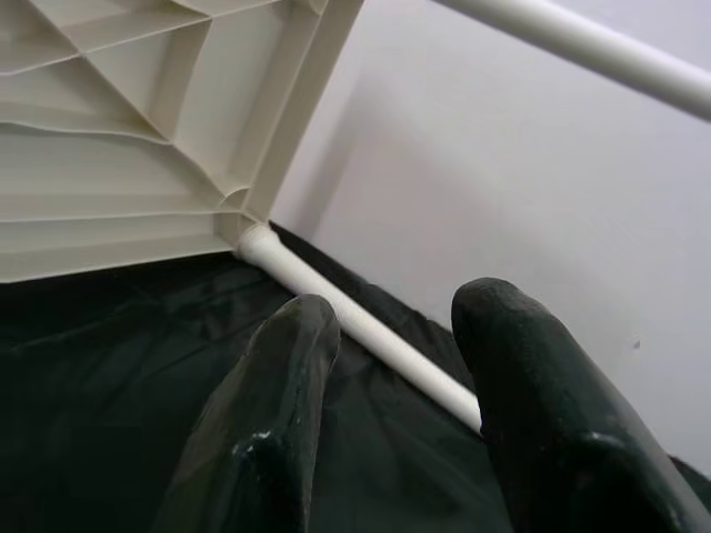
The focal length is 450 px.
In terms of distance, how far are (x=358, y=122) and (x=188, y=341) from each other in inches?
13.29

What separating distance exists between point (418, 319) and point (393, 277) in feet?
0.207

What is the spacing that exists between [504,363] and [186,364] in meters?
0.304

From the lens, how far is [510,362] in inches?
2.77

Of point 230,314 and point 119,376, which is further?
point 230,314

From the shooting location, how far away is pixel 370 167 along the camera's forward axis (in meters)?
0.564

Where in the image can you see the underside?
(133, 133)

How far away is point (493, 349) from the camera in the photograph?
0.076 meters

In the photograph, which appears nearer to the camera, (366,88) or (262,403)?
(262,403)

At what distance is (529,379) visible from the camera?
66 mm

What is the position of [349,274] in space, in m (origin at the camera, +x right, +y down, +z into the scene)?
(-0.005, 0.018, 0.592)

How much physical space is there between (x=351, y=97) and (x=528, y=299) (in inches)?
20.29

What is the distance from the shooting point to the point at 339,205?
0.589 meters

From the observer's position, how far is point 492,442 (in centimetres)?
7.3

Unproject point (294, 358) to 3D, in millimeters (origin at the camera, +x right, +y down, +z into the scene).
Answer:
(-9, 15, 70)

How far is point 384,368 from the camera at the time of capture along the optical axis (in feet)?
1.540

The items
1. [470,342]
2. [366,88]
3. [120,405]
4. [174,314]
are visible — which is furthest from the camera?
[366,88]

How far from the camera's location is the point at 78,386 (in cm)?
26.2
